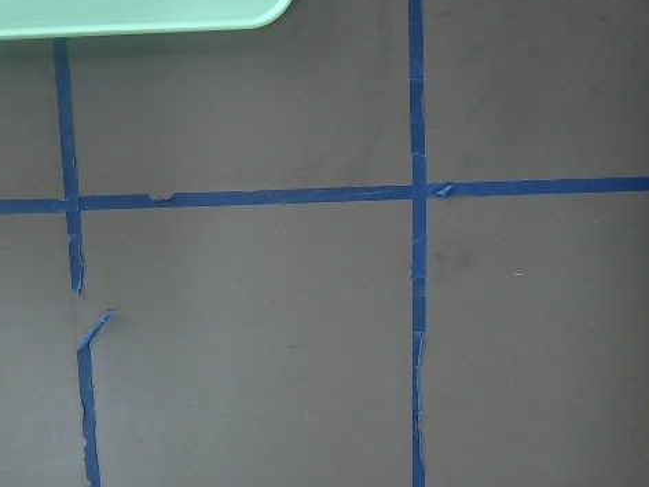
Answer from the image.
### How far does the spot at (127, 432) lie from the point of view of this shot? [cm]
45.7cm, roughly.

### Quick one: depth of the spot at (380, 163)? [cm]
Roughly 44.8cm.

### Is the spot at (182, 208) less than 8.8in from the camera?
No.

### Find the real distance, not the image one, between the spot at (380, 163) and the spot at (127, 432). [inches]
The distance is about 10.5in.

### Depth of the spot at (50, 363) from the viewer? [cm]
The spot at (50, 363) sits about 44.9cm away.

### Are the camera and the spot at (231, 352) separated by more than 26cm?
Yes.

